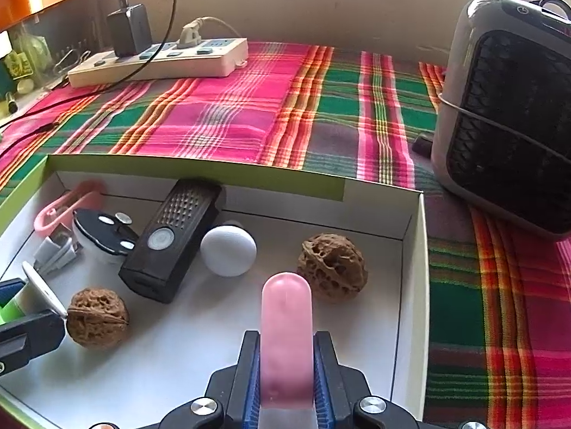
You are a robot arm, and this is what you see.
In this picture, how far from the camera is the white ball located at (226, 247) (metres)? approx. 0.145 m
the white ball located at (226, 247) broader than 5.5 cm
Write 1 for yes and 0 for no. 0
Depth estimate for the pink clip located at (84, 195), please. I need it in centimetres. approx. 18.4 cm
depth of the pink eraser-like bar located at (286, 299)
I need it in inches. approx. 4.5 in
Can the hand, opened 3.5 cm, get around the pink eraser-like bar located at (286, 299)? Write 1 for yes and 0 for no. 1
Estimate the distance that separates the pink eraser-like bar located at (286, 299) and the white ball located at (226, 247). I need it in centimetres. approx. 4.4 cm
